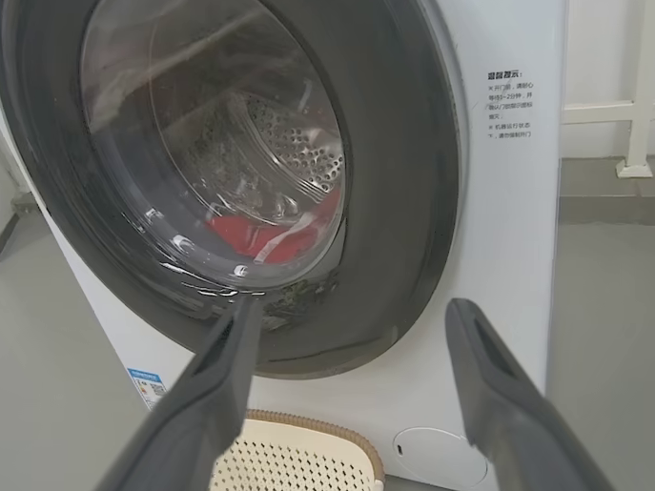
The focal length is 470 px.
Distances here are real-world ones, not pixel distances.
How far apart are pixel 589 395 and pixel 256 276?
475mm

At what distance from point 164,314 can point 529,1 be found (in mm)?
444

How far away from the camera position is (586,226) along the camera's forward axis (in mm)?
981

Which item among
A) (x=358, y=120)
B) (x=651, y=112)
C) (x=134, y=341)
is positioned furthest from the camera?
(x=651, y=112)

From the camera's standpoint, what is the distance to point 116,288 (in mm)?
525

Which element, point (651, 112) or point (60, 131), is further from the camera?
point (651, 112)

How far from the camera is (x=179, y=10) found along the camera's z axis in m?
0.379

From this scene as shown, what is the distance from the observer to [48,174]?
482 millimetres

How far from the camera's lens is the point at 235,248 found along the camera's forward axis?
1.704 ft

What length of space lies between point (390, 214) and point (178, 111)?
267 mm

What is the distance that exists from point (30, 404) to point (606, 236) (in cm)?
114.2

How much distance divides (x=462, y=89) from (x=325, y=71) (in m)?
0.093

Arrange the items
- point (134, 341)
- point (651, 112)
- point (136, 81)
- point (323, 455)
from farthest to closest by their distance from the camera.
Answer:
point (651, 112), point (134, 341), point (323, 455), point (136, 81)

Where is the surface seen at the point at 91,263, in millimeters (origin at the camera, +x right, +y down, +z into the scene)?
(-263, 21, 520)

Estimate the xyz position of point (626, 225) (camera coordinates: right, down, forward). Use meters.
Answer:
(0.614, -0.040, 0.934)

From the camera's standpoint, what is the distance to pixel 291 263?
0.476m

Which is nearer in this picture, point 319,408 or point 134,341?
point 319,408

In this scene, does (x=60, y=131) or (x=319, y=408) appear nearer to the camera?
(x=60, y=131)

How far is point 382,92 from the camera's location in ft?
0.949

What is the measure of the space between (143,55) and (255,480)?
50.3 cm

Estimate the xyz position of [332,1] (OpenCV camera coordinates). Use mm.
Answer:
(3, -147, 276)

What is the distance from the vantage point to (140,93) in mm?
461

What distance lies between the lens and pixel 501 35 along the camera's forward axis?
279mm
